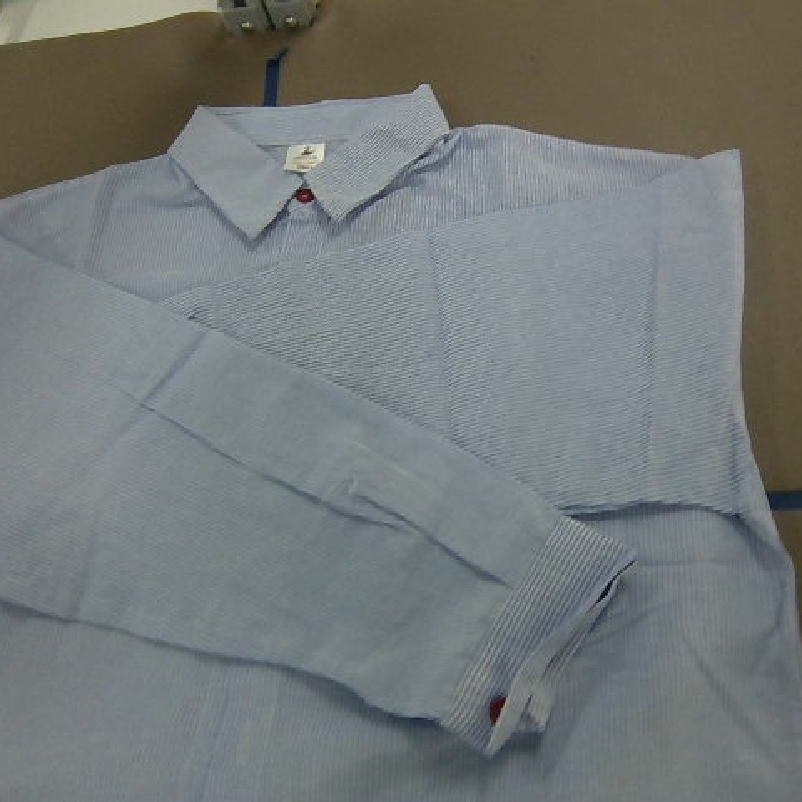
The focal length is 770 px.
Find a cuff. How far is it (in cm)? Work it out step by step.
Pixel: (503, 697)
Endpoints: (478, 748), (594, 532)
Apparent size = √((594 - 478)² + (748 - 532)²) = 245 px
Real size ≈ 11.2 cm
Distance from the camera = focal length × real size / apparent size = 770 × 11.2 / 245 = 35.2 cm
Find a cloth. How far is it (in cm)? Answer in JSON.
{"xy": [314, 455], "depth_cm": 42.2}
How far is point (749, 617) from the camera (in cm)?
36.0
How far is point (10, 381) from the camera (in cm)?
47.1
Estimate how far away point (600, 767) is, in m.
0.339
